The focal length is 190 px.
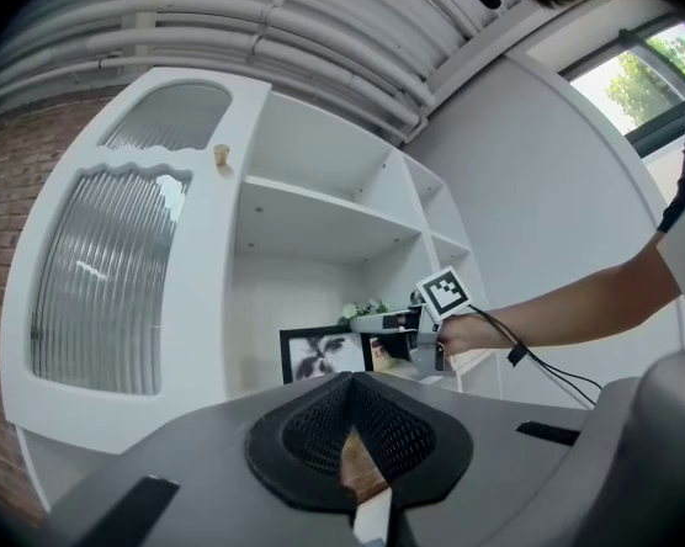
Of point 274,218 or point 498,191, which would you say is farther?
point 498,191

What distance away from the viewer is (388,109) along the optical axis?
0.861 metres

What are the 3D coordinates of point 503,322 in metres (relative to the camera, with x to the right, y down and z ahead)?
(0.230, 0.068, 0.211)

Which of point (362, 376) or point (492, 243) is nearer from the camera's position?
point (362, 376)

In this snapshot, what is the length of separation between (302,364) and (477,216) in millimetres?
1057

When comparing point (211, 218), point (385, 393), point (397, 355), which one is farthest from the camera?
point (397, 355)

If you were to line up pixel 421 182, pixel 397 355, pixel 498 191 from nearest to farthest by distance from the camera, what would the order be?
pixel 397 355
pixel 421 182
pixel 498 191

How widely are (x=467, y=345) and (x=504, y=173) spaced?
98.8 cm

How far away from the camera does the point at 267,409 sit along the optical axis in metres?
0.066

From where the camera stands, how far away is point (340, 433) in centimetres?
8.4

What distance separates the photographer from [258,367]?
36.0cm

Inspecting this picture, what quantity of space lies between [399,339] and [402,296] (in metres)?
0.202

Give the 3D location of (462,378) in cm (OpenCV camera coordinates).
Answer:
(42.3, 37.0, 53.1)

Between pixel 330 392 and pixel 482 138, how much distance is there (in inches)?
52.67

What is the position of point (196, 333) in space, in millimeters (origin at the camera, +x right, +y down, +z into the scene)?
(-133, 53, 140)

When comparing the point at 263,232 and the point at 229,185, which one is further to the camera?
the point at 263,232

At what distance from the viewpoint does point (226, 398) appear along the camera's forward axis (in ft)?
0.439

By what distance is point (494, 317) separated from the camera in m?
0.223

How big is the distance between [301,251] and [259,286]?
0.131 metres

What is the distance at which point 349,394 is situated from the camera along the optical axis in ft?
0.314

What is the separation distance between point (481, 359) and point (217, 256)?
0.594 metres

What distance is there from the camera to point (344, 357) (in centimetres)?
29.9

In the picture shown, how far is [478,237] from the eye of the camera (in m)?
0.831
